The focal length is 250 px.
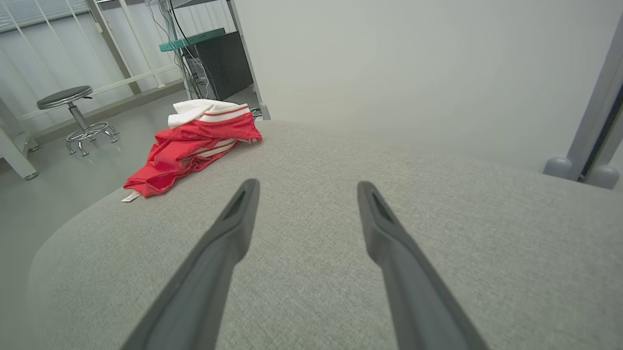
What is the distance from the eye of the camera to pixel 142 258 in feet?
0.885

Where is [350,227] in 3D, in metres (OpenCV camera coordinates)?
(0.038, 0.052, 0.245)

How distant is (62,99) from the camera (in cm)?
190.0

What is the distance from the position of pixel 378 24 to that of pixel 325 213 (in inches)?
20.52

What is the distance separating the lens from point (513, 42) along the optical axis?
0.429 metres

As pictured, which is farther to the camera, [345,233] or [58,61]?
[58,61]

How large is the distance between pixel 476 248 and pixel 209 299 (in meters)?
0.219

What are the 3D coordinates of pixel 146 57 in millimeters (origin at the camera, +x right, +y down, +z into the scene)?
(-1813, -1290, 2667)

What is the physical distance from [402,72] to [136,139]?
2.017 metres

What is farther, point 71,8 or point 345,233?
point 71,8

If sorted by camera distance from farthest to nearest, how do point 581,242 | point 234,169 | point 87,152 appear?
point 87,152 → point 234,169 → point 581,242

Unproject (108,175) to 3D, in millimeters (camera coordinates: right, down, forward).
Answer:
(-1245, 4, 1487)

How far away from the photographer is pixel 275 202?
0.300m

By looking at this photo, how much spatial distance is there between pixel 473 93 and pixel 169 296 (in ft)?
2.041

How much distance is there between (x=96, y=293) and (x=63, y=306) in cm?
4.1

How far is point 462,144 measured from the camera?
585 millimetres

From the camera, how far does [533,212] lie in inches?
9.06

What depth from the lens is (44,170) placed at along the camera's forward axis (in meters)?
1.812

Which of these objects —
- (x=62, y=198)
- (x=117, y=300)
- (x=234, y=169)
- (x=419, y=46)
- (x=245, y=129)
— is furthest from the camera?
(x=62, y=198)

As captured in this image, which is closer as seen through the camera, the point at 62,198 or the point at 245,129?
the point at 245,129

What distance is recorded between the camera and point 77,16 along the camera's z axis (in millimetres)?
2225

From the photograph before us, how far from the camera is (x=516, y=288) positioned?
0.172m

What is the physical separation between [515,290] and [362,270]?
0.108 metres
